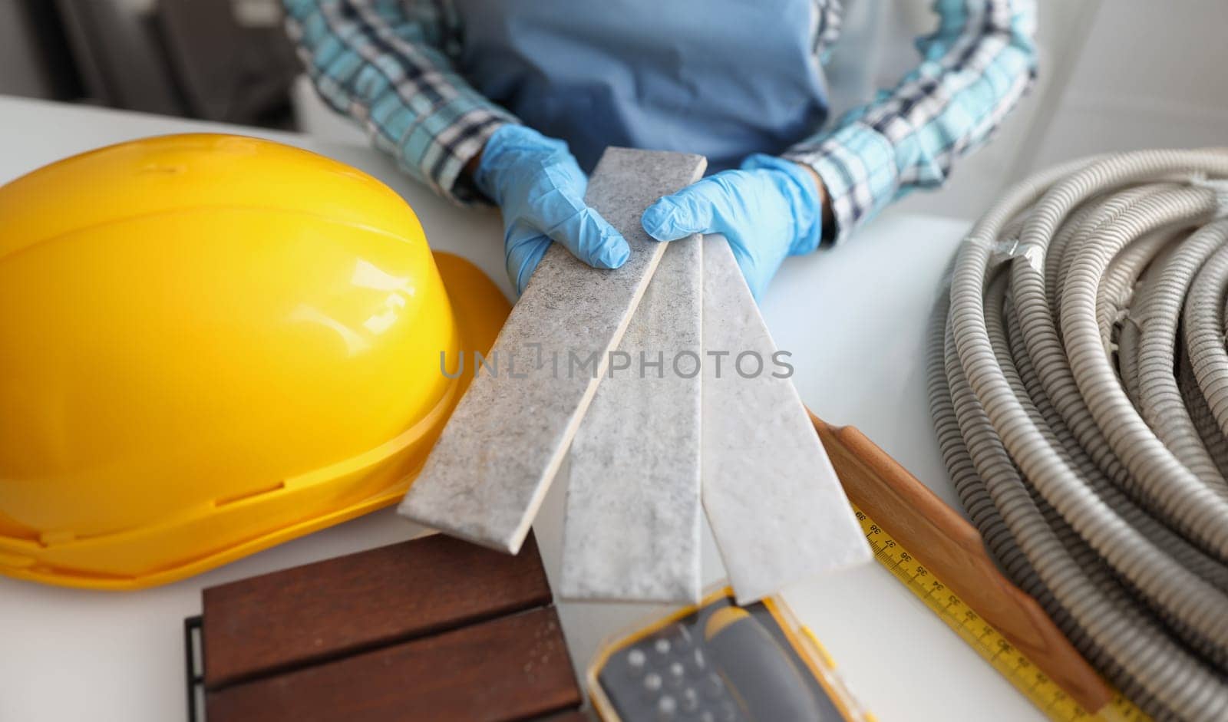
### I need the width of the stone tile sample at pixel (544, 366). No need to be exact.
roughly 6 centimeters

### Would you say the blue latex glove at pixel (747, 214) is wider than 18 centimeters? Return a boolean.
False

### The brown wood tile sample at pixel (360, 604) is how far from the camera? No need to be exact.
Looks like 47 centimeters.

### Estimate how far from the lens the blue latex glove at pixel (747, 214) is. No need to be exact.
Its depth is about 63 centimeters.

